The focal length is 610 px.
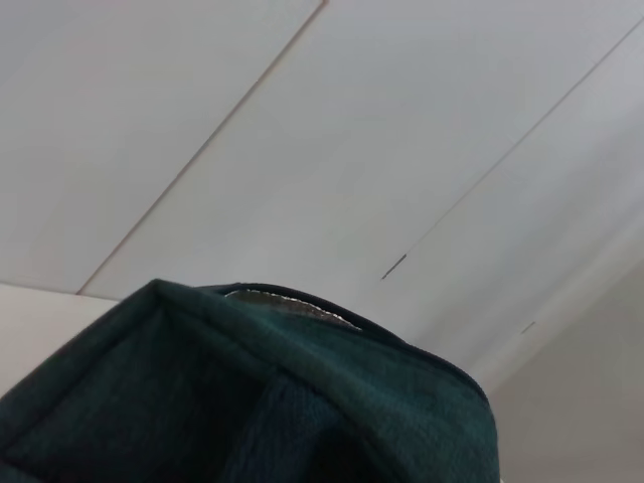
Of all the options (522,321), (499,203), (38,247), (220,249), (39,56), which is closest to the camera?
(39,56)

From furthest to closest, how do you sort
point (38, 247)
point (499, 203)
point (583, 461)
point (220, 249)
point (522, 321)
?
point (583, 461), point (522, 321), point (499, 203), point (220, 249), point (38, 247)

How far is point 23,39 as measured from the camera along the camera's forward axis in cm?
31.5

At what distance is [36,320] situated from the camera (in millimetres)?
421

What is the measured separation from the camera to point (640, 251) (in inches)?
55.42

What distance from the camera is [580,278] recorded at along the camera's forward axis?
4.195ft

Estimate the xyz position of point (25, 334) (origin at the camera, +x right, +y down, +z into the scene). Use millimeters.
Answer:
(-188, 59, 402)

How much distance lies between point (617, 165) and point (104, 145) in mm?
781

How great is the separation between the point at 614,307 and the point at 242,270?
1.29 meters

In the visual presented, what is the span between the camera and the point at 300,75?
17.18 inches

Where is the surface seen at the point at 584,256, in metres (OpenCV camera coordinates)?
(0.508, 0.022, 1.170)

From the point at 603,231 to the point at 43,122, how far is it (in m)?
1.02

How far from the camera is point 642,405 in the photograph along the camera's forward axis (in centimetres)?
152.5

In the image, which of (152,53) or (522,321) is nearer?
(152,53)

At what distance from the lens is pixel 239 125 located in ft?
1.44

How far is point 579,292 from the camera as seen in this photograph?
4.476 feet

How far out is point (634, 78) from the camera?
0.73 meters

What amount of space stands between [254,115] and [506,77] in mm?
271

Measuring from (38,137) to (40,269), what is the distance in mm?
117

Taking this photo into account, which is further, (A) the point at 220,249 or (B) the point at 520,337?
(B) the point at 520,337

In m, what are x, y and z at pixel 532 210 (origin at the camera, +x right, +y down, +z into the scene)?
(0.303, -0.047, 0.859)

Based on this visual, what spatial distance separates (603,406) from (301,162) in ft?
4.49

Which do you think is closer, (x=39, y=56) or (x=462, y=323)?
(x=39, y=56)
